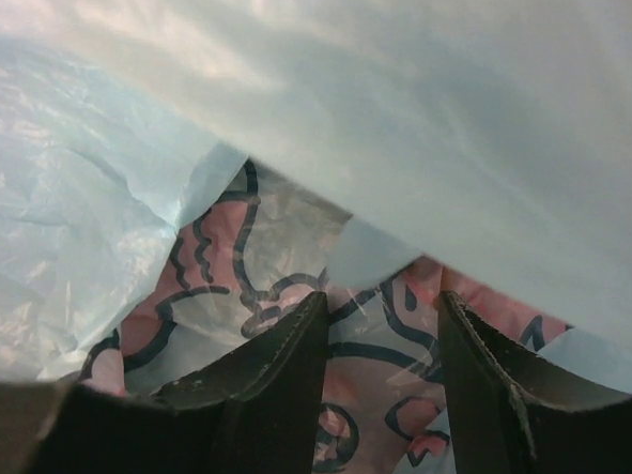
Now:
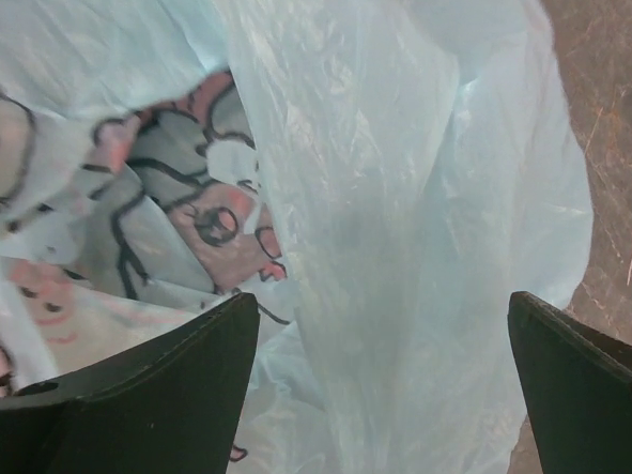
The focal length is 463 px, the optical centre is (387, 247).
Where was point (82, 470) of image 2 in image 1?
on the gripper
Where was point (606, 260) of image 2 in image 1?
out of view
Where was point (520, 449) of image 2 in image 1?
out of view
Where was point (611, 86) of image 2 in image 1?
out of view
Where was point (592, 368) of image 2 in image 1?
on the gripper
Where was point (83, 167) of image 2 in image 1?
out of view
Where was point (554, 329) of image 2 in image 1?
on the gripper
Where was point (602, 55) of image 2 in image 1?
out of view
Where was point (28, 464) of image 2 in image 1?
on the gripper
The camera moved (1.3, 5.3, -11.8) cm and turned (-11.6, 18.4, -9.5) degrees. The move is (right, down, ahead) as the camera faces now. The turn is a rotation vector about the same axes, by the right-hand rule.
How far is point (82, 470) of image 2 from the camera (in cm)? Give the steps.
Same point in image 1: it moves with the camera, so can't triangulate
Depth by eye ≈ 6.4 cm
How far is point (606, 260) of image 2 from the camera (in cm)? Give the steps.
Same point in image 1: out of view, so can't triangulate
Depth by eye ≈ 36.9 cm
